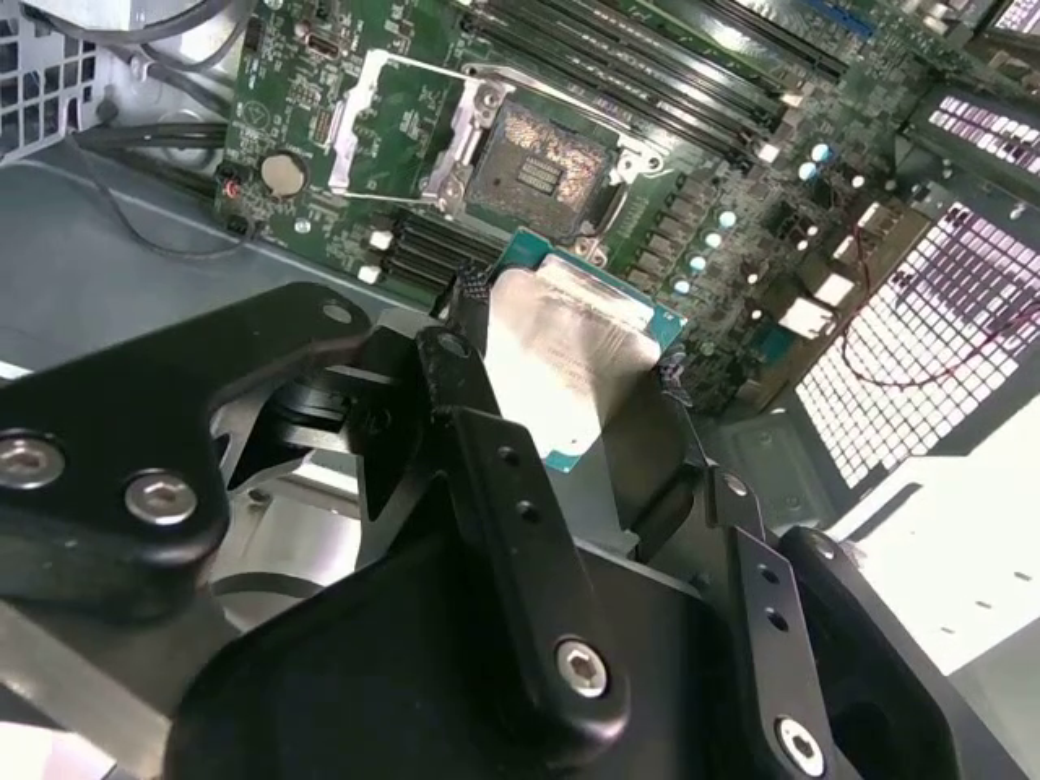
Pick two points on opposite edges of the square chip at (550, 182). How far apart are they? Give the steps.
Physical span ≈ 5.7 cm
Endpoints: (483, 154), (592, 200)
Span in the image = √((592 − 483)² + (200 − 154)²) = 118 px
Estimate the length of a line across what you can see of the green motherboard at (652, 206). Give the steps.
Physical span ≈ 33.3 cm
Endpoints: (218, 206), (901, 206)
Span in the image = 901 − 218 = 683 px
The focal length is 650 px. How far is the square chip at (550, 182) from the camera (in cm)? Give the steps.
Depth = focal length × physical span / span in the image = 650 × 5.7 / 118 = 31.4 cm
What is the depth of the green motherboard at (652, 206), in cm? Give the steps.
Depth = focal length × physical span / span in the image = 650 × 33.3 / 683 = 31.7 cm
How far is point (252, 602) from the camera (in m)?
0.368
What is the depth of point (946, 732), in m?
0.080
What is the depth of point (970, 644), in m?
0.538
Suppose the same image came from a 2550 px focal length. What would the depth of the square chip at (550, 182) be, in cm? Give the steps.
Depth = focal length × physical span / span in the image = 2550 × 5.7 / 118 = 123.2 cm
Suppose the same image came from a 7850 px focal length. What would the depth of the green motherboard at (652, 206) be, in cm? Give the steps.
Depth = focal length × physical span / span in the image = 7850 × 33.3 / 683 = 382.7 cm
